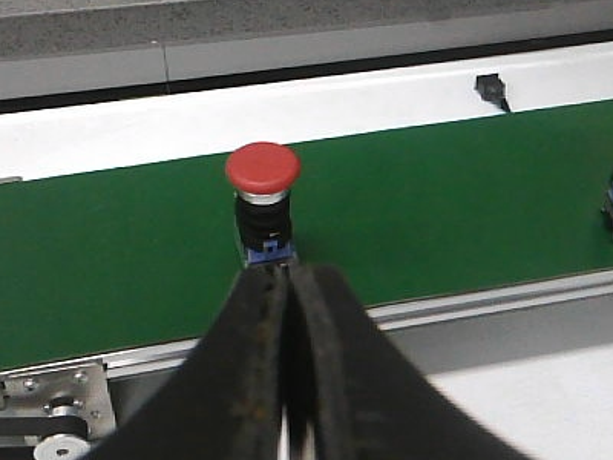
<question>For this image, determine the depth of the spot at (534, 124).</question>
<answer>52.5 centimetres</answer>
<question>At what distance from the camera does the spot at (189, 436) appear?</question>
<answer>7.3 centimetres</answer>
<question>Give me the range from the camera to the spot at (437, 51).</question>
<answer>70.8 centimetres</answer>
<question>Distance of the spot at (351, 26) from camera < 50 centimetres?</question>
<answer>no</answer>
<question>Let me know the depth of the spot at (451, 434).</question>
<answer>7.5 centimetres</answer>
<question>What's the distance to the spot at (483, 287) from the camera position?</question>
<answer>42.3 centimetres</answer>
